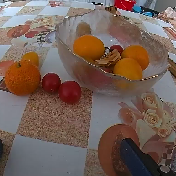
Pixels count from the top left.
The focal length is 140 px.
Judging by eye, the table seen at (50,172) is 9 centimetres from the camera.
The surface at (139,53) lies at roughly 15 centimetres from the camera.
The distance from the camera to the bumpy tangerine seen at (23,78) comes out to 12 centimetres.
